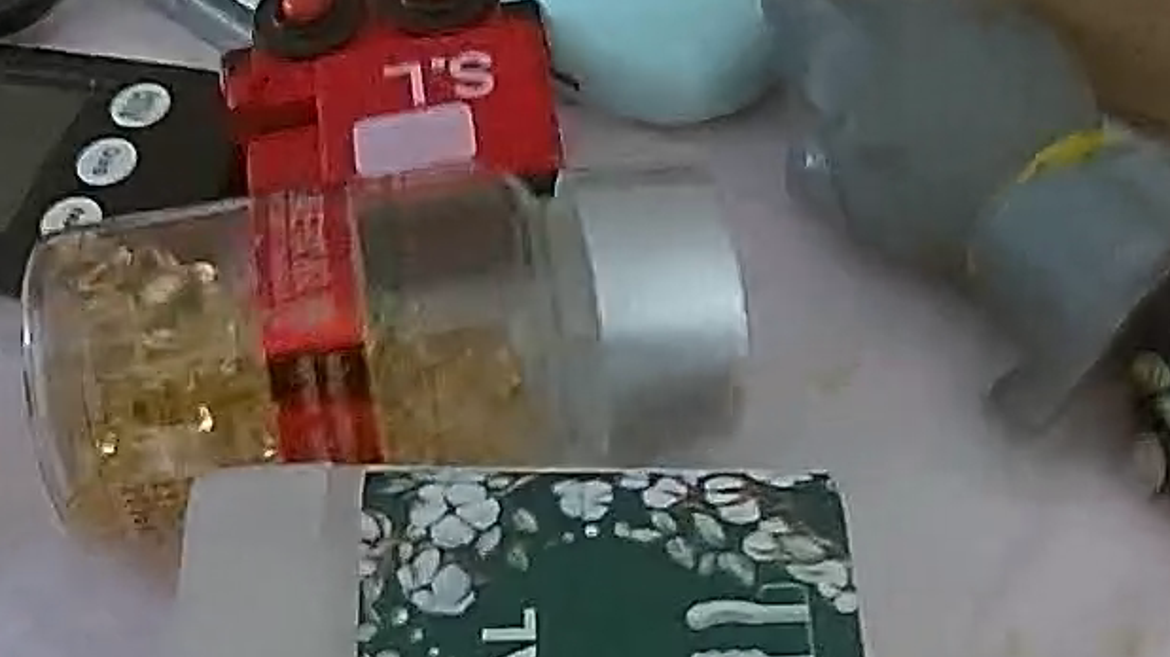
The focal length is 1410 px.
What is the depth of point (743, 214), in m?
0.226
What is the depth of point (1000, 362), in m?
0.210
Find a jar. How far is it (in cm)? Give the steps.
Location: (430, 315)
Edges: (30, 395), (742, 279)
Size in pixels = sqrt((742 - 30)**2 + (395 - 279)**2) = 721 px
Real size ~ 9.1 cm
Distance from the camera = focal length * real size / size in pixels = 1410 * 9.1 / 721 = 17.8 cm
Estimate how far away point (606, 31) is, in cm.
22.5
